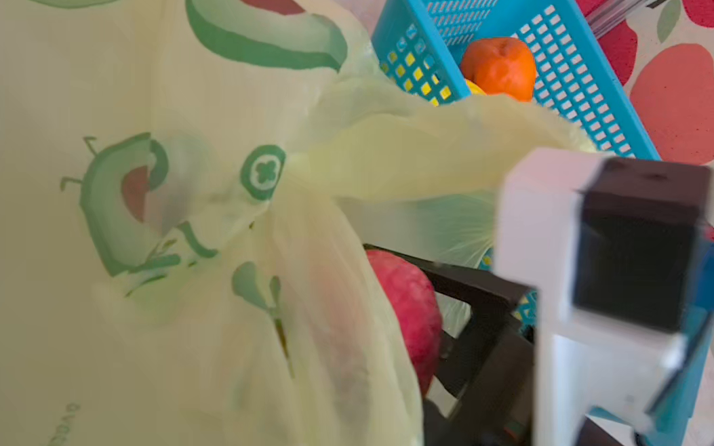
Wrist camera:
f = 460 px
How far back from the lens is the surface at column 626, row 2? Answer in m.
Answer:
Depth: 0.744 m.
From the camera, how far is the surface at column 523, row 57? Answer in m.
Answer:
Looks like 0.380 m.
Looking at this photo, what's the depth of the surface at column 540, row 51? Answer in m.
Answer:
0.429 m, roughly.
